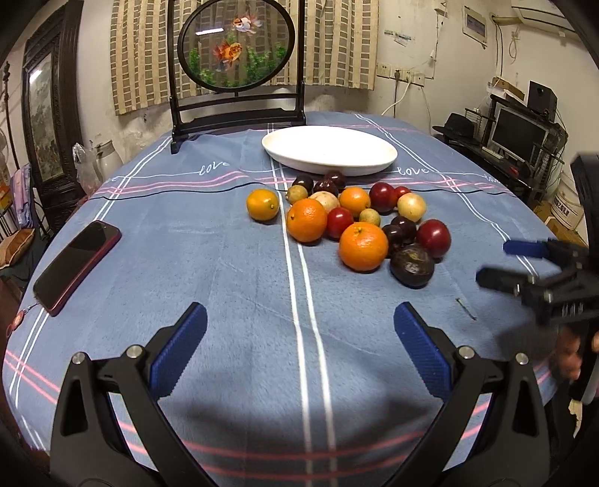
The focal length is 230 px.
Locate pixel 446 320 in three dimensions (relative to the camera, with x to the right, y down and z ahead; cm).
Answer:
(12.5, 7.1, 15.9)

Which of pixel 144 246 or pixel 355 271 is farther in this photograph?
pixel 144 246

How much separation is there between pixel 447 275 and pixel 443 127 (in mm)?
1382

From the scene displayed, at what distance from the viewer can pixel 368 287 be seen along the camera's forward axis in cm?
19.0

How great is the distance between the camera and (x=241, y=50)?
424 millimetres

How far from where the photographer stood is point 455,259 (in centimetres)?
21.6

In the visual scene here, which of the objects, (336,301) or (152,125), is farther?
(152,125)

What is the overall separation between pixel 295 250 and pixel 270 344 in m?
0.101

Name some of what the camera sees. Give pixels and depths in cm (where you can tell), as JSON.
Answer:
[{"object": "soft blue tablecloth", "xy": [225, 270], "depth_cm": 20.5}, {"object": "large orange", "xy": [363, 246], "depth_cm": 19.1}, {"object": "round goldfish screen", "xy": [236, 45], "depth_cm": 41.2}, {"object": "dark phone", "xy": [77, 266]}, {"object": "white oval plate", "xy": [330, 150], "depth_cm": 44.1}, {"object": "red plum", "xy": [433, 238], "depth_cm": 20.3}]

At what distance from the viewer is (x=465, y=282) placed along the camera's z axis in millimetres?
190

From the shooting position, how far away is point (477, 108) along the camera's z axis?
104.0 cm

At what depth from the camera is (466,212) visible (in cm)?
29.0

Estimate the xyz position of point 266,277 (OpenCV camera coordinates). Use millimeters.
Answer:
(-29, 35, 200)

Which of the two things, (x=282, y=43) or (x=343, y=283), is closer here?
(x=343, y=283)

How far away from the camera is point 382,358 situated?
0.138 metres

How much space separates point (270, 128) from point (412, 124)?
1.096m

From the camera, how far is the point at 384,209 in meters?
0.278

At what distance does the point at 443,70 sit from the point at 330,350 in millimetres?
1691
